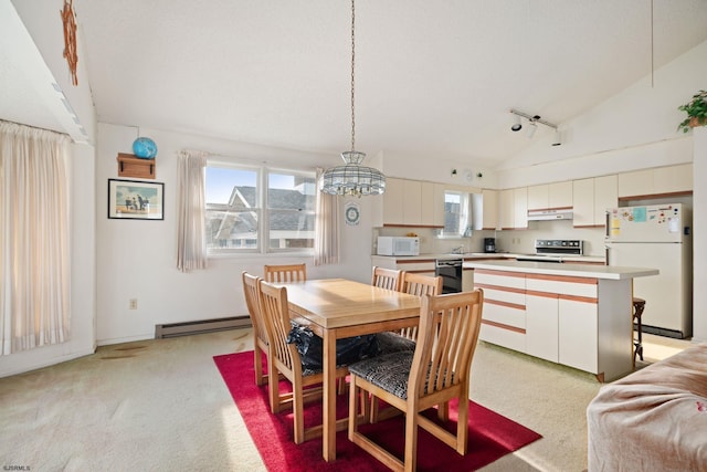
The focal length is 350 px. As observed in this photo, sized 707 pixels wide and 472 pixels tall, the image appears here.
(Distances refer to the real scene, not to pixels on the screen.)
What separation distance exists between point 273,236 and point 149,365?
214cm

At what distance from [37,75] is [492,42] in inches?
144

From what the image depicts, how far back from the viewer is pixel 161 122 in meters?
3.90

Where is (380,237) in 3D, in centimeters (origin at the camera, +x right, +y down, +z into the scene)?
(42, 2, 544)

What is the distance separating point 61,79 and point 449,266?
4806 millimetres

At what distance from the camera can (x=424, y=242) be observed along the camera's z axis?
595 cm

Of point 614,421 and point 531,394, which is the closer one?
point 614,421

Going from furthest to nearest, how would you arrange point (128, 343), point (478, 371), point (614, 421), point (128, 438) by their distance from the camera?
point (128, 343) → point (478, 371) → point (128, 438) → point (614, 421)

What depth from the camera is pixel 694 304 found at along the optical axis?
3.86 metres

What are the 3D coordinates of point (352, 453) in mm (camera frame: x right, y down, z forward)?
(-3, 1178, 1902)

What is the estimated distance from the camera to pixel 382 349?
232 cm

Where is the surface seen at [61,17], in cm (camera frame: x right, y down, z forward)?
(-157, -117, 189)

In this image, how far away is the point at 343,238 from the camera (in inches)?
206

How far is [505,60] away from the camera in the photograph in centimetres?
381

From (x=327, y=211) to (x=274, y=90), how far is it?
1.79 metres

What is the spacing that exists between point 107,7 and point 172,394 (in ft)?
9.36

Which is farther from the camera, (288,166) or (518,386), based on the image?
(288,166)

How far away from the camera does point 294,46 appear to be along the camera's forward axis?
3.18m

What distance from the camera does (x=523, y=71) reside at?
4.03 metres

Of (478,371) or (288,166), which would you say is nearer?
(478,371)

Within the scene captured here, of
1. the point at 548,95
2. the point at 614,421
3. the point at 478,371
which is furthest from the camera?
the point at 548,95

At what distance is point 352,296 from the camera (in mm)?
2510

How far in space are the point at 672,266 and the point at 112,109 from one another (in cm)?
638
